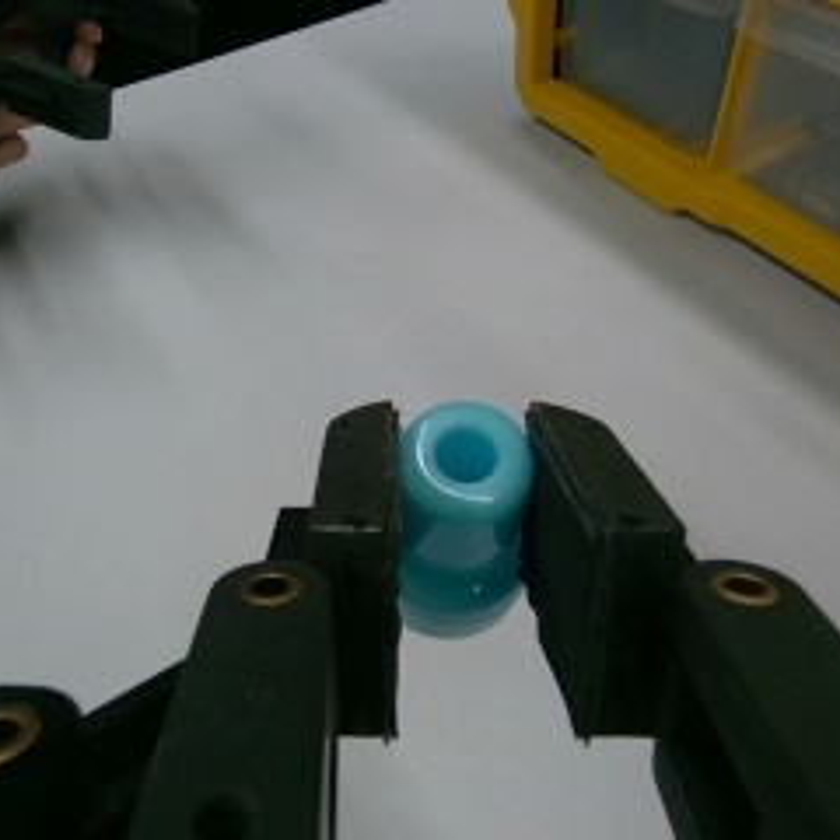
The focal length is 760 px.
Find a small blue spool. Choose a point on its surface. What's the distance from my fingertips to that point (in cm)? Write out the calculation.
Where the fingertips would meet: pixel (454, 464), depth ≈ 11.2 cm
Small blue spool: pixel (463, 446), depth ≈ 9.9 cm
Forward = object depth - fingertip depth = 9.9 - 11.2 = -1.3 cm
Right of the fingertips ≈ 0.0 cm
Down from the fingertips ≈ -0.3 cm
Straight-line distance = sqrt(forward^2 + right^2 + down^2) = sqrt((-1.3)^2 + 0.0^2 + (-0.3)^2) = 1.3 cm
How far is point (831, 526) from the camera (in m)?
0.249
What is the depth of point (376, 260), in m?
0.366
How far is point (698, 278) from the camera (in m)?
0.335
